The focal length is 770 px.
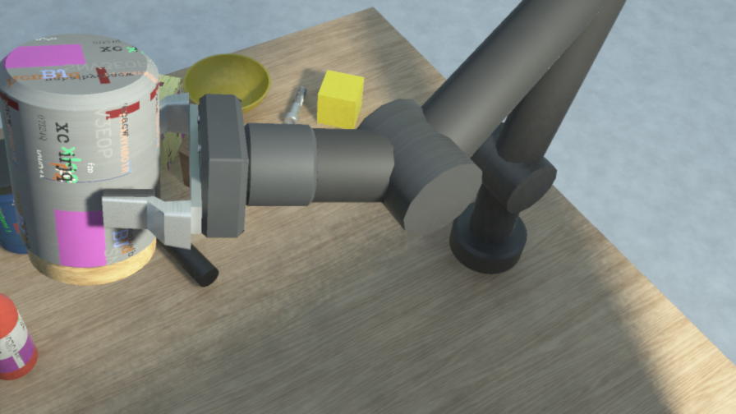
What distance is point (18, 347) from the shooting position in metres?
0.711

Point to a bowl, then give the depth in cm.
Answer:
[228,79], 102.3 cm

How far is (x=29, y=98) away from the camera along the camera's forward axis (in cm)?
40.2

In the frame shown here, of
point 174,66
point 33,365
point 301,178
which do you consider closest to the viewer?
point 301,178

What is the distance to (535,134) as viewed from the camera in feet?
2.373

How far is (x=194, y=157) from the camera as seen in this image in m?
0.476

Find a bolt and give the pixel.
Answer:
[296, 107]

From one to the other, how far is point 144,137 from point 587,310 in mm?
564

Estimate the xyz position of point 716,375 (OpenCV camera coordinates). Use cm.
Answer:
(36.3, 17.6, 80.0)

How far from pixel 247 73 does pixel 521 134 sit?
1.427 feet

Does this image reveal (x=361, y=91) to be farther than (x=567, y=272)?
Yes

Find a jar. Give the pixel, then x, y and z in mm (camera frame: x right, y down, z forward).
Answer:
(80, 151), at (-156, -30, 418)

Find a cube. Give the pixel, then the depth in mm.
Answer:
(340, 99), 956 mm

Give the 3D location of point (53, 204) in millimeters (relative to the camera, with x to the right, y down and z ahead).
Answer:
(-179, -1, 438)

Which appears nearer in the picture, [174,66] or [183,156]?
[183,156]

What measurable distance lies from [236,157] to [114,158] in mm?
67

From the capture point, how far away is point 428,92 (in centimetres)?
104.9

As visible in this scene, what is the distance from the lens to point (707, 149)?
2.239 m

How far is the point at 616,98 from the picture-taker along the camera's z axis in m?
2.353

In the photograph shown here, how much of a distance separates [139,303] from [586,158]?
163.9 centimetres

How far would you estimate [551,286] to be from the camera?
85.7 centimetres
